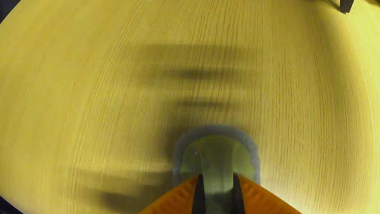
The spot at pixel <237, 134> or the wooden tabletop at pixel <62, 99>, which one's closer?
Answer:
spot at pixel <237, 134>
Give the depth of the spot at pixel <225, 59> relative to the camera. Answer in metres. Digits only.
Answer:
0.201
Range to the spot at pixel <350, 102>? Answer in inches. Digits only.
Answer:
6.8
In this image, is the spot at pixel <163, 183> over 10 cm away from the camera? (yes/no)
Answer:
yes
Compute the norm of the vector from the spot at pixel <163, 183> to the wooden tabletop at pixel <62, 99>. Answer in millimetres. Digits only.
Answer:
151
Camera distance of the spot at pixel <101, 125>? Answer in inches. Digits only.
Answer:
7.5
